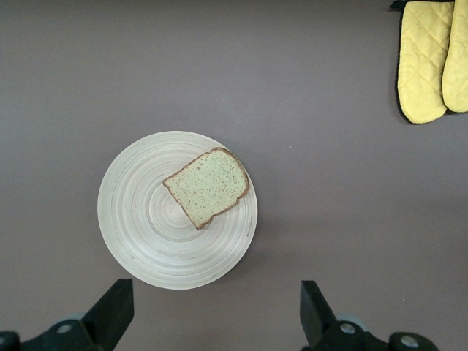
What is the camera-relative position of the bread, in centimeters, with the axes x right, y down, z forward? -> (-5.2, 1.6, 52.1)
